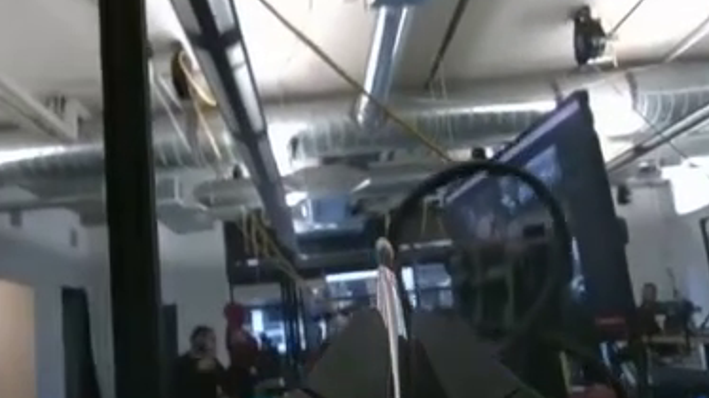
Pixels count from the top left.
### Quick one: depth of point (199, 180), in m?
4.643 m

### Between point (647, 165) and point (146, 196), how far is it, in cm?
481.9 cm

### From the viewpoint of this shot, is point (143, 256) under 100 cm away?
yes

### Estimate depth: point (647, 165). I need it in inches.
185.9 in

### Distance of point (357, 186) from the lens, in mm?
4856 mm

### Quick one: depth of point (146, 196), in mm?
542 mm

